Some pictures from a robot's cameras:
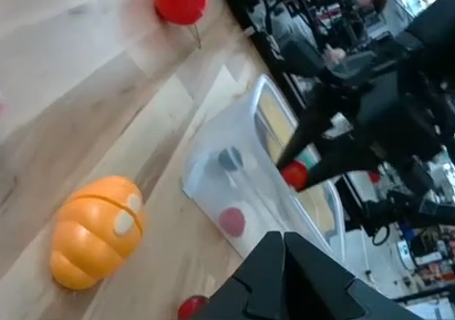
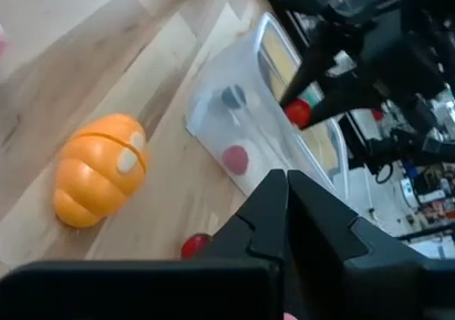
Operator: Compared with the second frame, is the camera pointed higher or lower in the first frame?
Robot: higher
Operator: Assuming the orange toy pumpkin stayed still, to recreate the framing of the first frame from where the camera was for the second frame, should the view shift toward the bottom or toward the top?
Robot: toward the top
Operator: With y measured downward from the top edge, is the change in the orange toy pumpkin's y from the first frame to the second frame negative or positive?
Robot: negative
